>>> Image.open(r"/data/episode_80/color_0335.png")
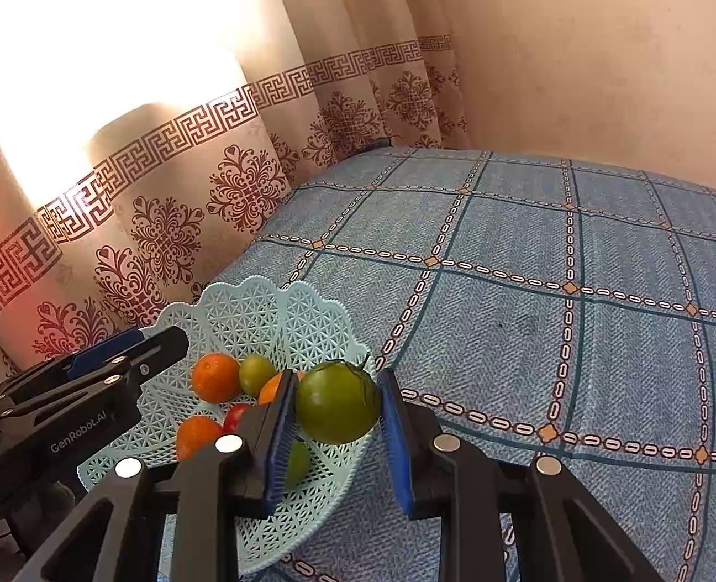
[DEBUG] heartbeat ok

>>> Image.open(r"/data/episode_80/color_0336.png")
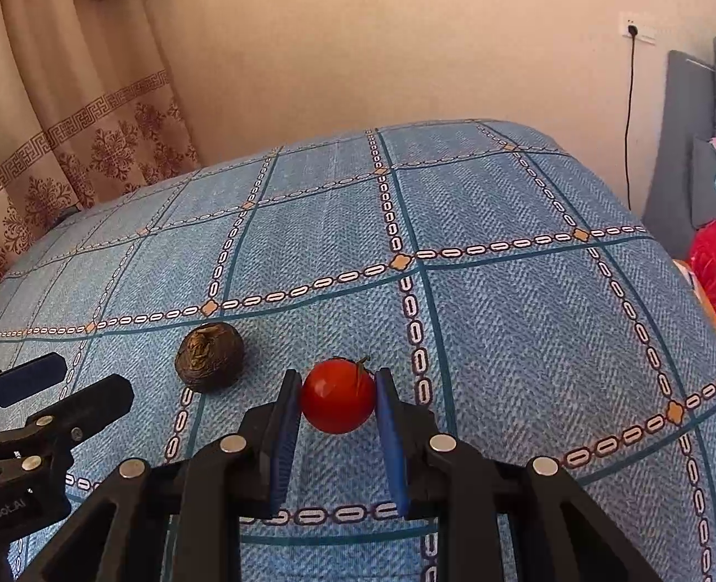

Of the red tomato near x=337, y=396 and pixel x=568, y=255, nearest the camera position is the red tomato near x=337, y=396.
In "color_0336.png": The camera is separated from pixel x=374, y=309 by 0.183 m.
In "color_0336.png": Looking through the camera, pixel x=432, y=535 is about 0.099 m away.
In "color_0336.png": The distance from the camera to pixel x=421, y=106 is 0.894 m.
